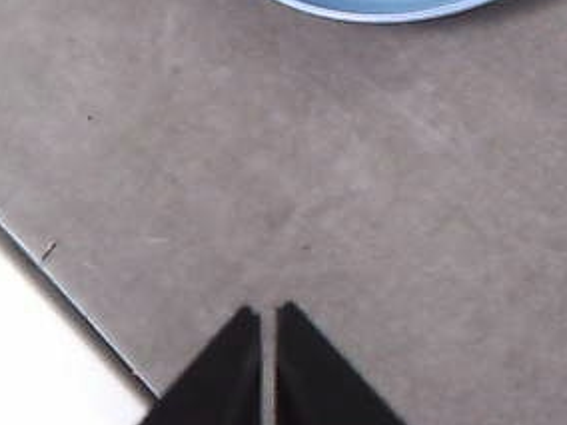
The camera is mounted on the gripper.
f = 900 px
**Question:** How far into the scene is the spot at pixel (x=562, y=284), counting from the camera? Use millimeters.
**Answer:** 313 millimetres

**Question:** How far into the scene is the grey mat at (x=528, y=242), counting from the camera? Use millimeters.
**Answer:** 319 millimetres

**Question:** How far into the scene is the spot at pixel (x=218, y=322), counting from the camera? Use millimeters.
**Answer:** 351 millimetres

